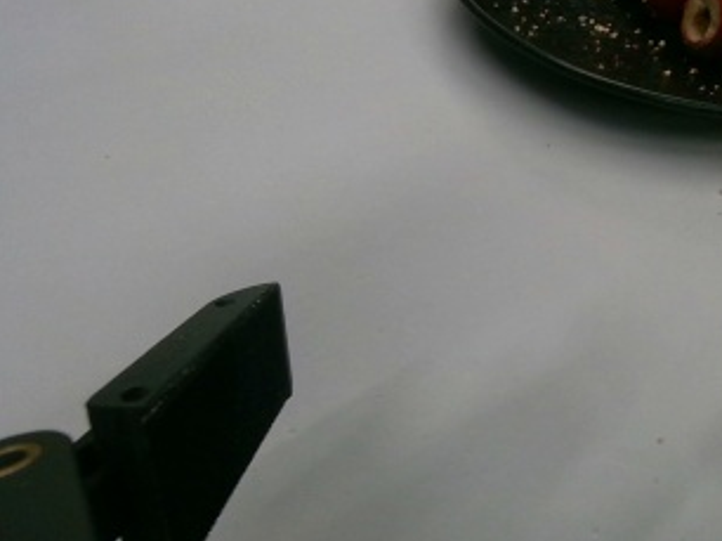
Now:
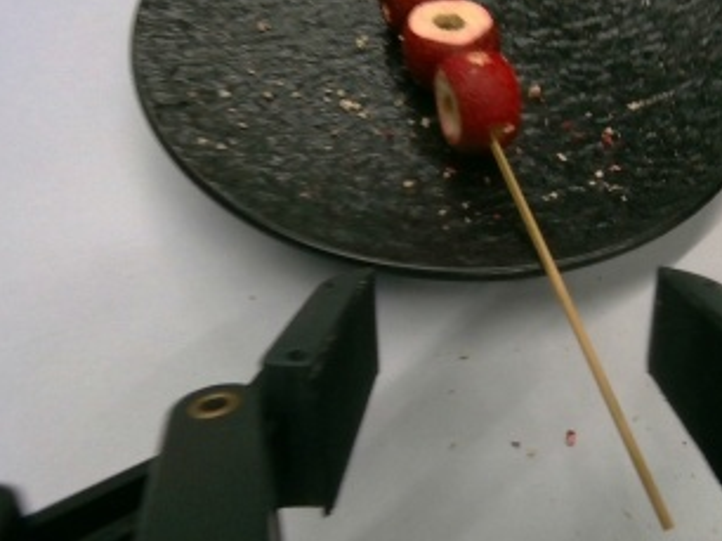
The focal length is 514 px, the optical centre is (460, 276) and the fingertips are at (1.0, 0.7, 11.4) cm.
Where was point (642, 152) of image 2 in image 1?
out of view
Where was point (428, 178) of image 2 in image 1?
[676, 72]
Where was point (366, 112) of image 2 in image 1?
[614, 34]
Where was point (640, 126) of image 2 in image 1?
out of view
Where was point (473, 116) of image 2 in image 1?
out of view
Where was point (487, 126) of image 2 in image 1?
out of view
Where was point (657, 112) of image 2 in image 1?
out of view
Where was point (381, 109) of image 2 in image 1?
[623, 34]
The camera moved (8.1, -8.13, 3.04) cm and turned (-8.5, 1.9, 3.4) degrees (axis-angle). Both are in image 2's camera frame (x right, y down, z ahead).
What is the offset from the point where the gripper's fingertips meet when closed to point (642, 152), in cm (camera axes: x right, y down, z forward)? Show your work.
In image 1: out of view, so can't triangulate
Estimated depth ~ 15.8 cm
Right of the camera = (x - centre x) * depth / focal length = (642 - 460) * 15.8 / 514 = 5.6 cm
Down from the camera = (y - centre y) * depth / focal length = (152 - 276) * 15.8 / 514 = -3.8 cm
From the fingertips = (right, down, depth) - fingertips = (5.6, -3.8, 15.8) - (1.0, 0.7, 11.4) = (4.6, -4.5, 4.4) cm
Between the fingers? no
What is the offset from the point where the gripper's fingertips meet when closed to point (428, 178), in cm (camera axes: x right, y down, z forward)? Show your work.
In image 1: (676, 72)
Lens distortion: small
Corrected for the turn = (676, 72) rotated by (8.5, -1.9, -3.4) degrees = (656, -32)
Parallax in x = 656 - 428 = 228 px
Pixels from centre = 656 - 460 = 196 px
Depth = (focal length * move right - pixels from centre * move ahead) / parallax = (514 * 8.1 - 196 * 3.04) / 228 = (4163.4 - 595.84) / 228 = 3567.56 / 228 = 15.6 cm
Right of the camera = (x - centre x) * depth / focal length = (428 - 460) * 15.6 / 514 = -1.0 cm
Down from the camera = (y - centre y) * depth / focal length = (178 - 276) * 15.6 / 514 = -3.0 cm
From the fingertips = (right, down, depth) - fingertips = (-1.0, -3.0, 15.6) - (1.0, 0.7, 11.4) = (-2.0, -3.7, 4.2) cm
Between the fingers? no
